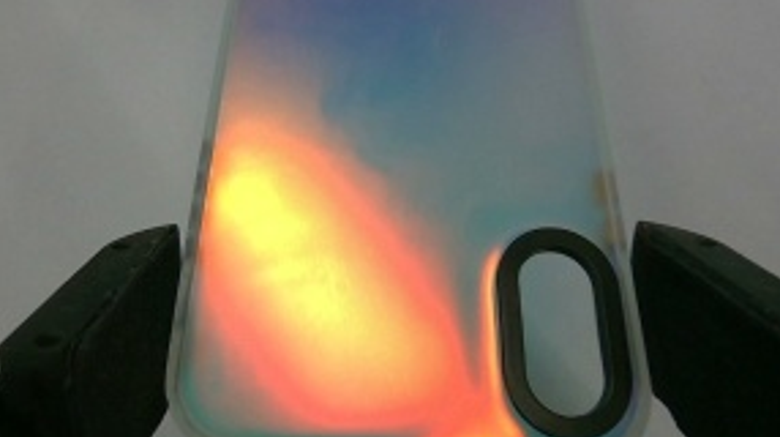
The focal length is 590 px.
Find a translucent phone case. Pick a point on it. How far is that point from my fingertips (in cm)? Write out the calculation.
Where the fingertips would meet: at (399, 254), depth ≈ 11.2 cm
Translucent phone case: at (405, 173), depth ≈ 8.6 cm
Ahead = object depth - fingertip depth = 8.6 - 11.2 = -2.6 cm
Right of the fingertips ≈ -0.1 cm
Down from the fingertips ≈ -1.3 cm
Straight-line distance = sqrt(ahead^2 + right^2 + down^2) = sqrt((-2.6)^2 + (-0.1)^2 + (-1.3)^2) = 2.9 cm
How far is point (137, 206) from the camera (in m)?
0.160
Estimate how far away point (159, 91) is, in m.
0.173
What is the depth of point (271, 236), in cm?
8.2
